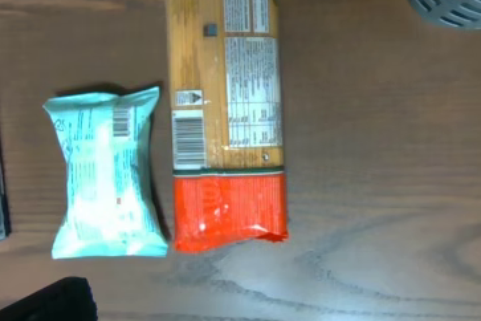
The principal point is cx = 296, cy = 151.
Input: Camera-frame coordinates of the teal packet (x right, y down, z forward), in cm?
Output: -14.2, -2.1, 31.1
